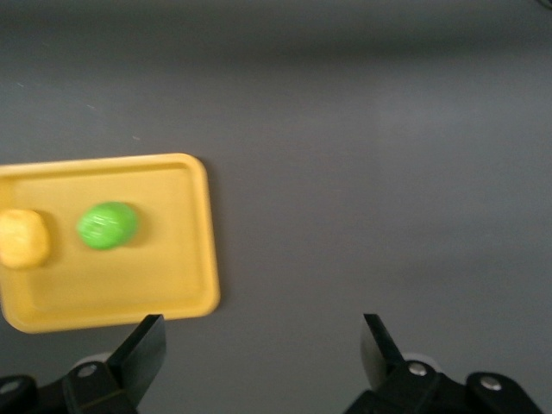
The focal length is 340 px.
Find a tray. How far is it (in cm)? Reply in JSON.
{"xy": [164, 272], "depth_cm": 55.8}
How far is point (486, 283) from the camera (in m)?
0.608
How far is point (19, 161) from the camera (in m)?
0.518
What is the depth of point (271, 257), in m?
0.570
